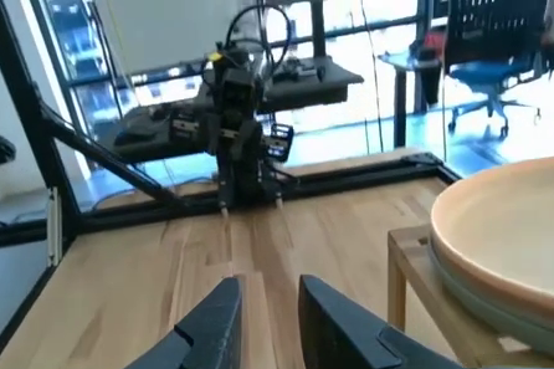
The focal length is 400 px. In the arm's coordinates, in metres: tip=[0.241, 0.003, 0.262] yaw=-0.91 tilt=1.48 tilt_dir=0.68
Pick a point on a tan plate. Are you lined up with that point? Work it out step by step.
Tan plate: pixel (526, 219)
Going straight down, the gripper lands: below the image
Error right in the image ≈ 0.193 m
Error up in the image ≈ 0.177 m
Image right, in the arm's axes = (cos(yaw), sin(yaw)) = (cos(-0.91), sin(-0.91)) = (0.614, -0.790)
Image up, in the arm's axes = (-sin(yaw), cos(yaw)) = (0.790, 0.614)
Move = error right × image right + error up × image up = 0.193 × (0.614, -0.790) + 0.177 × (0.790, 0.614) = (0.258, -0.044) m
Goal = tip + move = (0.241, 0.003) + (0.258, -0.044) = (0.499, -0.041) m
Distance to move = √(0.258² + (-0.044)²) = 0.262 m
Lined up (within 0.02 m)? 0.262 ≥ 0.02, so no
